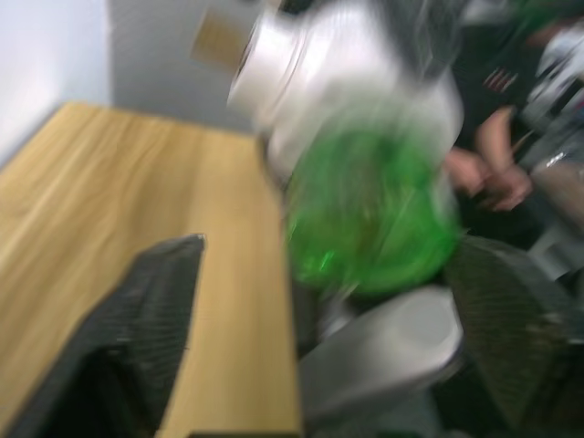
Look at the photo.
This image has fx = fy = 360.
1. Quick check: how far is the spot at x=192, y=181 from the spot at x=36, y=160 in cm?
roughly 15.9 cm
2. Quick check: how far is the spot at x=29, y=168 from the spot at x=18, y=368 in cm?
roughly 22.0 cm
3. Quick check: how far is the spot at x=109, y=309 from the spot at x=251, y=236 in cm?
roughly 29.7 cm
